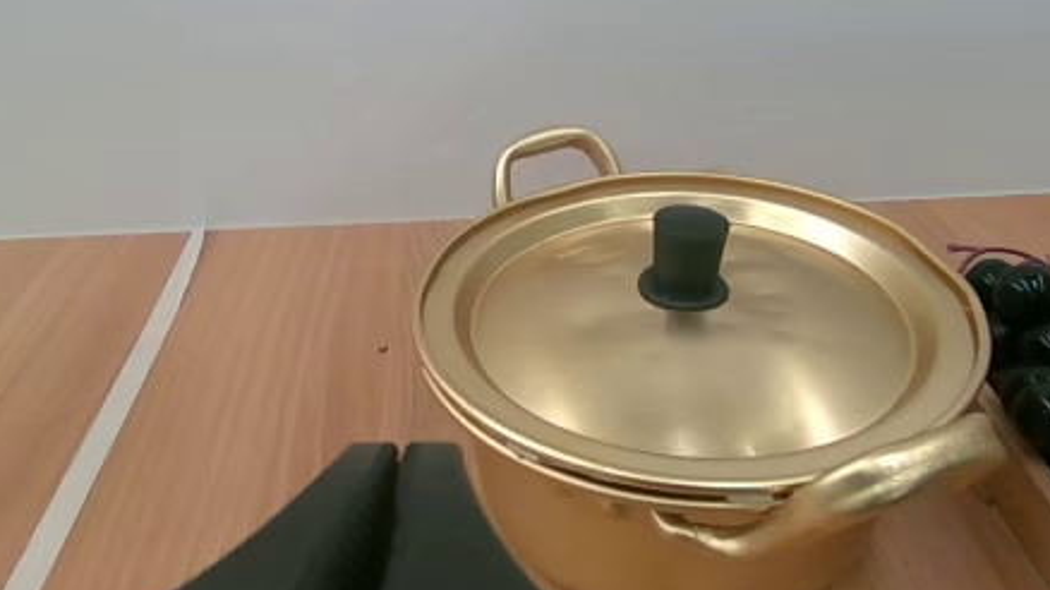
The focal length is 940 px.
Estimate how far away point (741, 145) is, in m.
0.48
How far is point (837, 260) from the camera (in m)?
0.32
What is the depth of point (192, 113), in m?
0.47
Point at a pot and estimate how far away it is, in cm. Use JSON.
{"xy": [679, 528], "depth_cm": 22.8}
